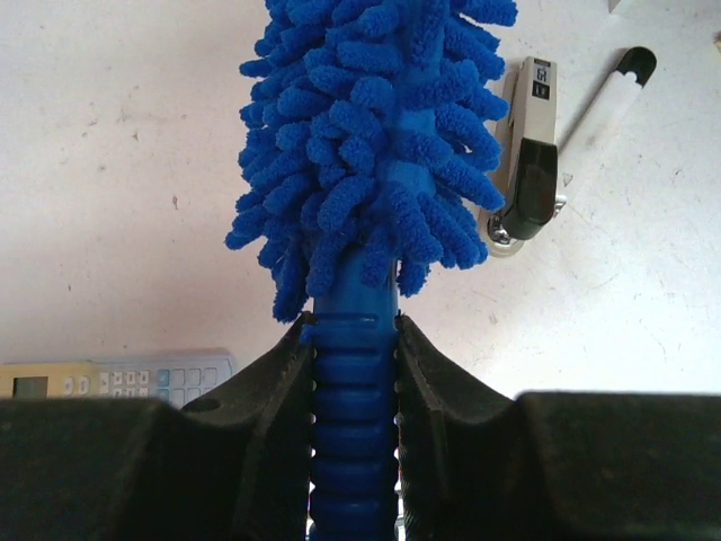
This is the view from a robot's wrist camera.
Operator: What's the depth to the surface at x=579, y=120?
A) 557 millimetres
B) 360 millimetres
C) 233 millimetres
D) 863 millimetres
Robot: B
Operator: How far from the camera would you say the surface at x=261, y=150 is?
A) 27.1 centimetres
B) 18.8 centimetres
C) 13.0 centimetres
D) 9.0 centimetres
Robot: C
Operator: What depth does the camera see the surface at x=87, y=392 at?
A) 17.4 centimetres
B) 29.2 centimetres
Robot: B
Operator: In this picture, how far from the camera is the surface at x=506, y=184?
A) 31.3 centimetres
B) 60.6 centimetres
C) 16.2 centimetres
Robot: A
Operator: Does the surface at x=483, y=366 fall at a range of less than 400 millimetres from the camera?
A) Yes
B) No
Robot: A
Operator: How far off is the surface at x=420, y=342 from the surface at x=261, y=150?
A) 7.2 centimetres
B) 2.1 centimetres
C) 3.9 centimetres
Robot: A
